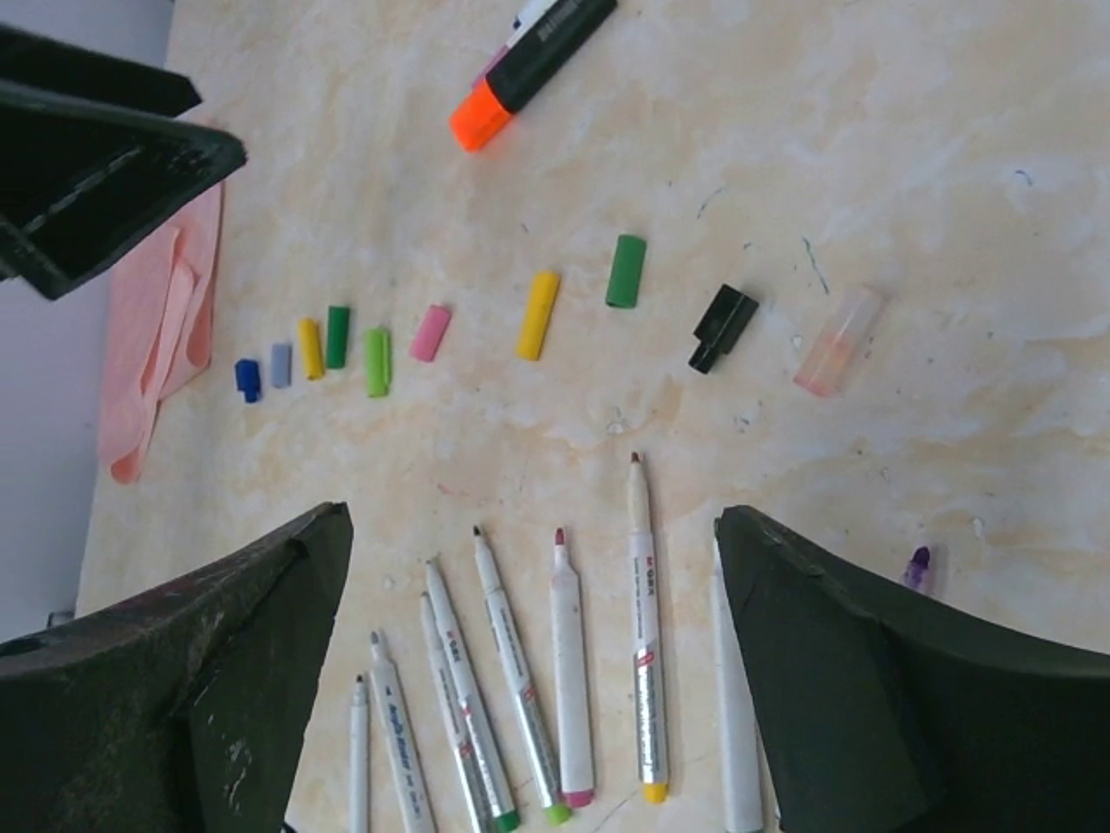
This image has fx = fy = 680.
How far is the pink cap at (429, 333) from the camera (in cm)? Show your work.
Real size ≈ 3.2 cm
Endpoints: (419, 360), (441, 305)
Size in pixels = √((441 − 419)² + (360 − 305)²) = 59 px
Depth = focal length × real size / size in pixels = 680 × 3.2 / 59 = 36.9 cm
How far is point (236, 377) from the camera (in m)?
0.501
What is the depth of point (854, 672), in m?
0.086
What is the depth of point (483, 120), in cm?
35.4
